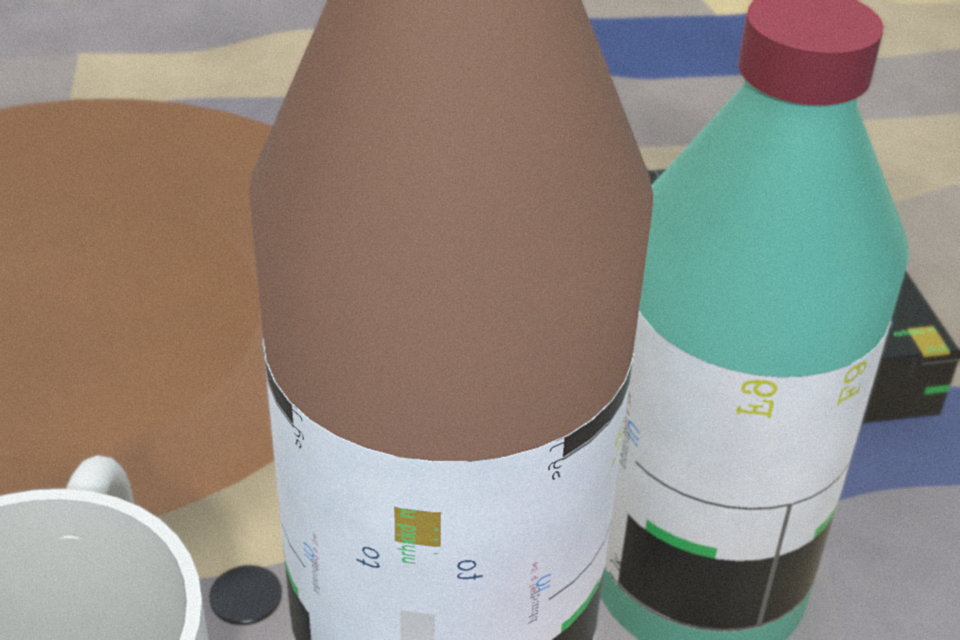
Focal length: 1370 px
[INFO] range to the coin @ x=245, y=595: 16.2 inches
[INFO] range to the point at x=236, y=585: 16.3 inches
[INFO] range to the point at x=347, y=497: 10.5 inches
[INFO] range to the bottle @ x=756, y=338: 12.6 inches
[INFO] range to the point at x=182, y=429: 18.0 inches
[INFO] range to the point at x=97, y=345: 19.4 inches
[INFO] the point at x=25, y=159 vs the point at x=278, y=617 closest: the point at x=278, y=617
